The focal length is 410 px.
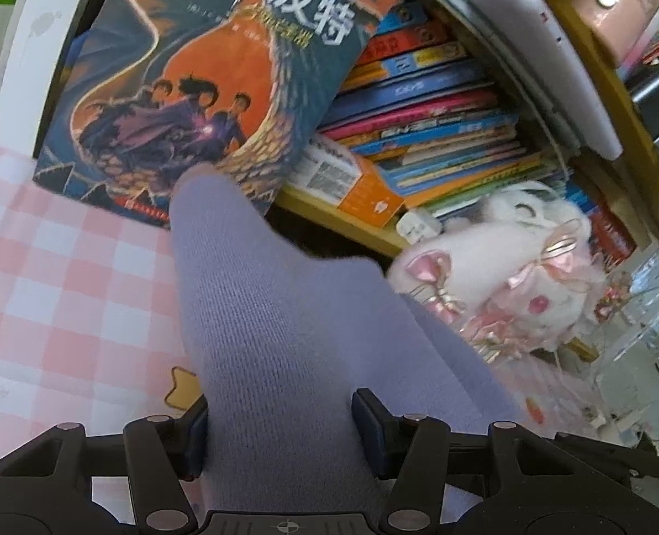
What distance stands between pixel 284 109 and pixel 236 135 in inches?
1.31

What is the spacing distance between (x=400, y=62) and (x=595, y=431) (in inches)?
22.97

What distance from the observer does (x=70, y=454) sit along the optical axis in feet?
0.22

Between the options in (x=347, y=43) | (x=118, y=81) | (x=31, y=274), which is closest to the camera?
(x=31, y=274)

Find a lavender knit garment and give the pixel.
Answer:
(283, 339)

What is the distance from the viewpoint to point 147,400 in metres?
0.17

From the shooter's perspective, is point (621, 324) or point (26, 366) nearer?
point (26, 366)

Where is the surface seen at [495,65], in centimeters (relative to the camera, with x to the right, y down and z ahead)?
(15.7, -18.9, 32.9)

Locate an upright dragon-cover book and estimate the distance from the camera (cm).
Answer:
(222,79), 21.8 cm

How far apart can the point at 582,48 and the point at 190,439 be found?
410mm

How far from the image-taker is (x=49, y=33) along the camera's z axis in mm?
182

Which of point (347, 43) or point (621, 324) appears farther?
point (621, 324)

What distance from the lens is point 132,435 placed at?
0.262ft

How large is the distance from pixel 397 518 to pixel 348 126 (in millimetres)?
357

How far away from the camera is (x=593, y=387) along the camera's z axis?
0.65 m

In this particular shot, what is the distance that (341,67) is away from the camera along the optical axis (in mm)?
242

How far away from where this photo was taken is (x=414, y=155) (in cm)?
41.6

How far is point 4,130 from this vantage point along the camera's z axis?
20.9cm

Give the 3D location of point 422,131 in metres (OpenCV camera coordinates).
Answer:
(0.094, -0.135, 0.387)
